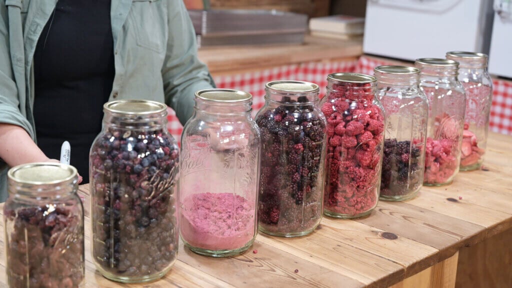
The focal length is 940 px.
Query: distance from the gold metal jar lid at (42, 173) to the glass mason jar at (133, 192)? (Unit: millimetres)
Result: around 117 mm
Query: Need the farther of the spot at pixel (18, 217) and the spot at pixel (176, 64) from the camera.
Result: the spot at pixel (176, 64)
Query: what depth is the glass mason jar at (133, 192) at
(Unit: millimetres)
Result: around 1189 mm
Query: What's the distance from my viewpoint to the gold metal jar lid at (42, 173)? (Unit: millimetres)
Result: around 1156 mm
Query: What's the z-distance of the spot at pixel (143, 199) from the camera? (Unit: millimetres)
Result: around 1194 mm
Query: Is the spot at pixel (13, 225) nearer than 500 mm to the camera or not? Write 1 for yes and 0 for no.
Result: 0
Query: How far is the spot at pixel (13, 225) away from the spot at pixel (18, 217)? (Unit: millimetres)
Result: around 14 mm
